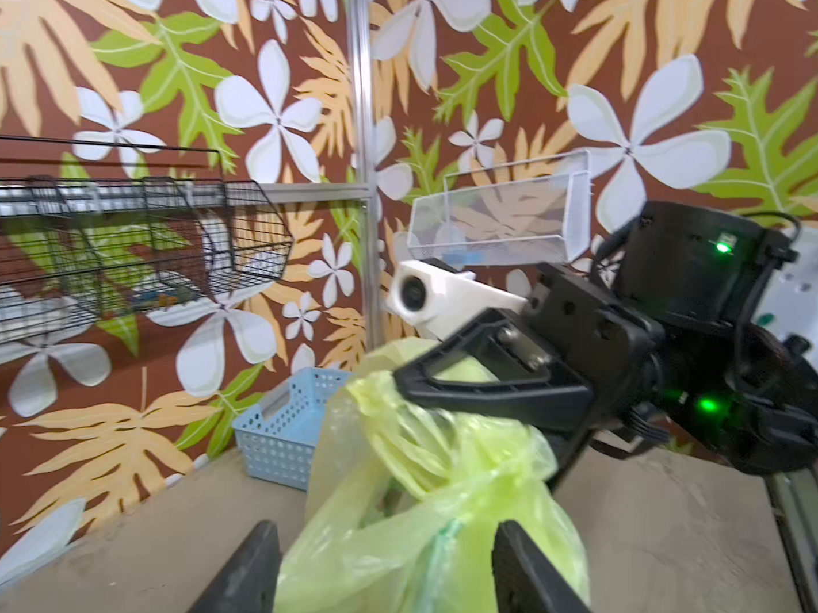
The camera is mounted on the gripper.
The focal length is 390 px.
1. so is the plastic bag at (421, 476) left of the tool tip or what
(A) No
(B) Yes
A
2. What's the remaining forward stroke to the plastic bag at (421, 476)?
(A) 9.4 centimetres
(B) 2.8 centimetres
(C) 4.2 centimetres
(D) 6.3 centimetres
C
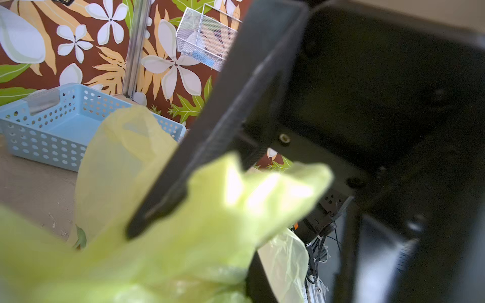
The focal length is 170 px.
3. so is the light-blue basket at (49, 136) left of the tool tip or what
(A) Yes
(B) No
A
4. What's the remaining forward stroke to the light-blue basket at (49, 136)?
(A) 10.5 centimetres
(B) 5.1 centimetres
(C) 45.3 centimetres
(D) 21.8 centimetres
D
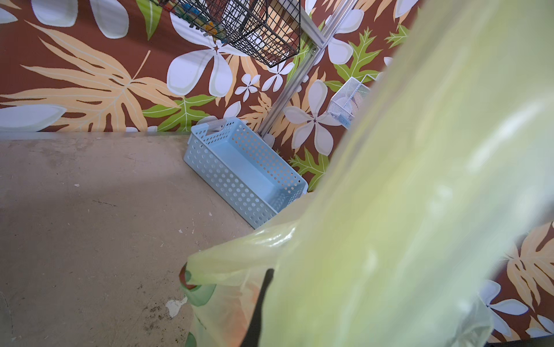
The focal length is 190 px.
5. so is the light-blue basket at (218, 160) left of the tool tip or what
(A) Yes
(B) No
A
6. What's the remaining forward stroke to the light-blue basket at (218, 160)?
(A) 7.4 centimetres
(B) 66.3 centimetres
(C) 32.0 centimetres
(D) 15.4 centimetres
C
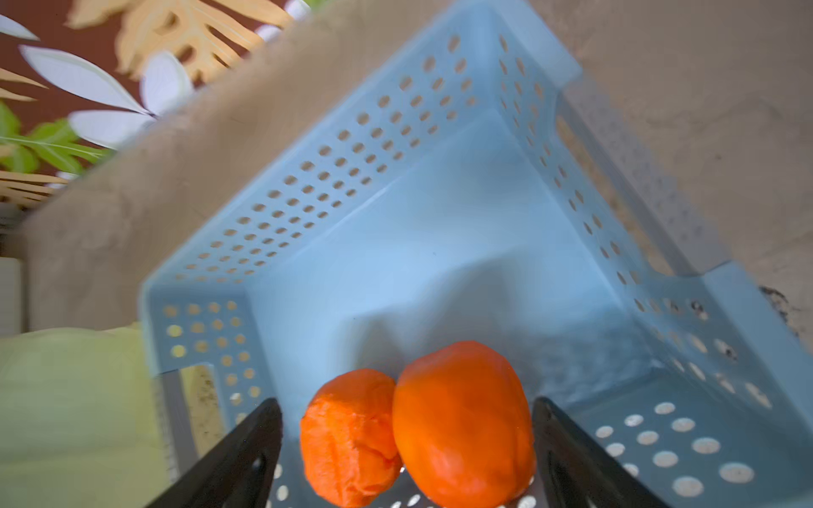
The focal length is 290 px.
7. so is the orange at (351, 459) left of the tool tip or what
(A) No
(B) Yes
B
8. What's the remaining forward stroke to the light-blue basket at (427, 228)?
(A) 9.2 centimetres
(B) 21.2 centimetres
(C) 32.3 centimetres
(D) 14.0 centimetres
D
